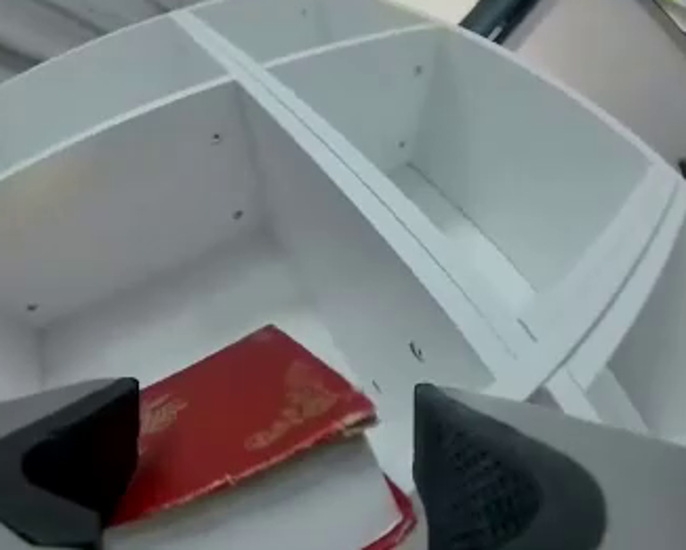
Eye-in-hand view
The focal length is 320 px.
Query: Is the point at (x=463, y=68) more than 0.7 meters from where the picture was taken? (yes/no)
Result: no
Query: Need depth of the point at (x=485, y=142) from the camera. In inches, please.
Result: 16.2 inches
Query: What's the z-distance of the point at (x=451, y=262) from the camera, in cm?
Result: 17.6 centimeters
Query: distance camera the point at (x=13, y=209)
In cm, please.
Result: 20.4 centimeters
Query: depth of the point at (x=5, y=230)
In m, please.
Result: 0.212 meters
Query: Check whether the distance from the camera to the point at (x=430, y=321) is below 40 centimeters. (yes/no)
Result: yes
